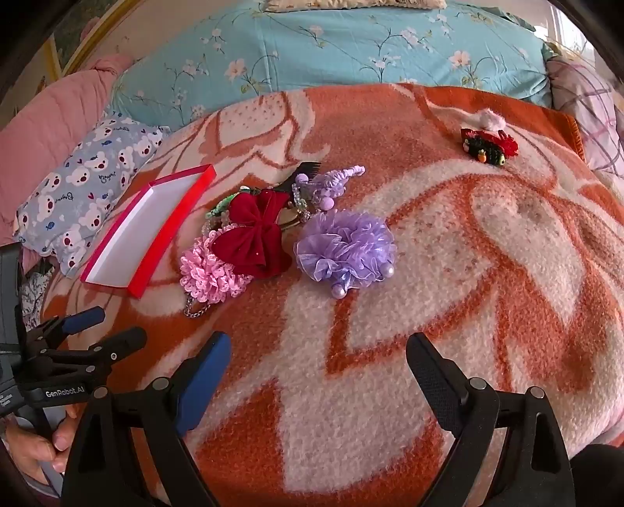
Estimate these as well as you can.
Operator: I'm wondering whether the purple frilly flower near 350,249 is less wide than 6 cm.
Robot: No
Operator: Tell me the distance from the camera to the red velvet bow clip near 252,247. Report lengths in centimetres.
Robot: I'd say 23.0 cm.
